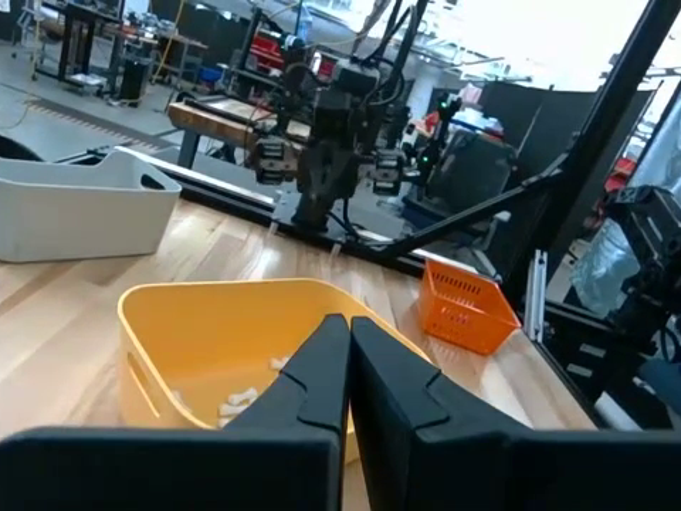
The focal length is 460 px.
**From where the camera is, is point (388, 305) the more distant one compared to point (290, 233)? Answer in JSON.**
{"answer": false}

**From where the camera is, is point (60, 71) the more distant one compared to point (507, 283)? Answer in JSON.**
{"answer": true}

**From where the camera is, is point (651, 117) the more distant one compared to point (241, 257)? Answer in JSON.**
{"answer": true}

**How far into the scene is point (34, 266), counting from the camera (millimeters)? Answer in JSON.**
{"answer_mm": 413}

